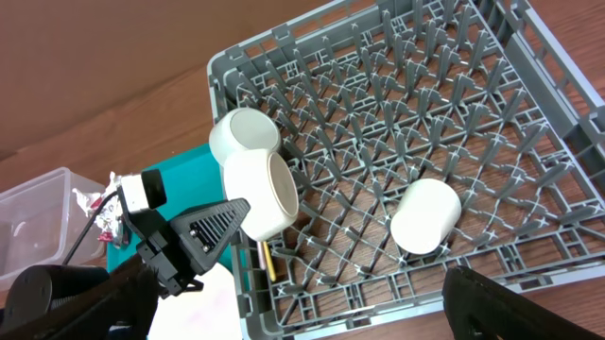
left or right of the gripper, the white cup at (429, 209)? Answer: Going by the photo, right.
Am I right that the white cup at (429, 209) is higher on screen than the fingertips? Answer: Yes.
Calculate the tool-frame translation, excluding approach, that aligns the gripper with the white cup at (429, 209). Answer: The gripper should go 0.147 m right and 0.117 m down.
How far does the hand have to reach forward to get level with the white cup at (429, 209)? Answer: 0.229 m forward.
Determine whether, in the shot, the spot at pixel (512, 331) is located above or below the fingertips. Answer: The spot at pixel (512, 331) appears below the fingertips in the shot.
